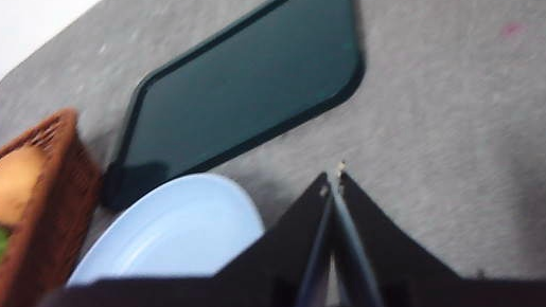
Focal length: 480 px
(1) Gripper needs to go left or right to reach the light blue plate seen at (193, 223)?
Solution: left
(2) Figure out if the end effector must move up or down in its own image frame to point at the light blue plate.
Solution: down
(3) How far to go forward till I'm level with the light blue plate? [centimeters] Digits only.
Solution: 16.1
